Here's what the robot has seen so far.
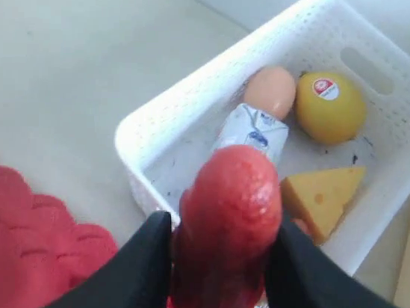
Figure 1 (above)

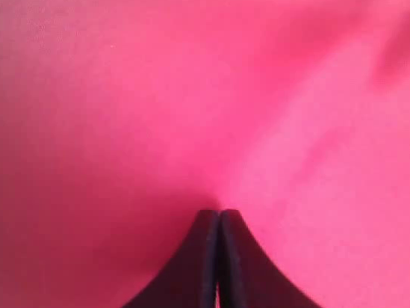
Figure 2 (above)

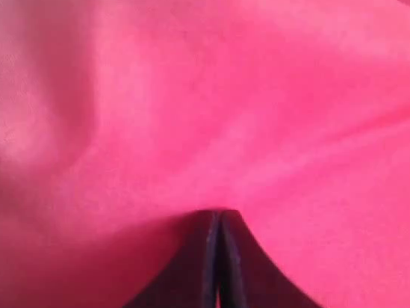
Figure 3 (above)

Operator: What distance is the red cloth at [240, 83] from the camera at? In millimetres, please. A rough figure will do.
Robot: 119mm
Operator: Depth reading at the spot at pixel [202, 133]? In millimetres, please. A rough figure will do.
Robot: 117mm
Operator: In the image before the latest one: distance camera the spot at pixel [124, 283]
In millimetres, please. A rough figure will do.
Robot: 119mm
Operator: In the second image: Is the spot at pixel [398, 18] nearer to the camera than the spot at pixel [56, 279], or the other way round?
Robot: the spot at pixel [56, 279]
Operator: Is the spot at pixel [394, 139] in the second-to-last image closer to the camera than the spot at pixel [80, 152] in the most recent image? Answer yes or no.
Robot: no
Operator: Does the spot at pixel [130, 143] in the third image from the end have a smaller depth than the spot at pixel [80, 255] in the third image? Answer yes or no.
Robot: no
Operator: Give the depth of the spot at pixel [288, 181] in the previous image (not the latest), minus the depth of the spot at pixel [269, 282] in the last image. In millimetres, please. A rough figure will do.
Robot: 50mm
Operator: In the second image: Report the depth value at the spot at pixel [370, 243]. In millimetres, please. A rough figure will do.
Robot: 126mm
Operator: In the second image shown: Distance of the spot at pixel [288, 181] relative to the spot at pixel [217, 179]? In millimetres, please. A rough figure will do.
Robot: 25mm
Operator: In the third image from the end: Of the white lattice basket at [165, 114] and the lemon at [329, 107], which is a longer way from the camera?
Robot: the lemon
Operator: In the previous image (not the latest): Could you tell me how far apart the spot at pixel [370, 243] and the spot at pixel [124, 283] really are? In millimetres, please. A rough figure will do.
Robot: 82mm
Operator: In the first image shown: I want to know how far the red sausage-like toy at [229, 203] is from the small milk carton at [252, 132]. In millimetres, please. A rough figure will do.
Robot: 183mm
